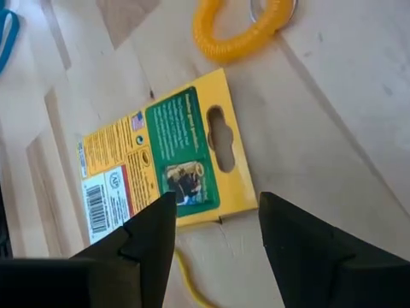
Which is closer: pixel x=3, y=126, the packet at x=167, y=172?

the packet at x=167, y=172

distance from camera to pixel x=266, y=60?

13.3cm

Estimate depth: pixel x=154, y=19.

17.2cm

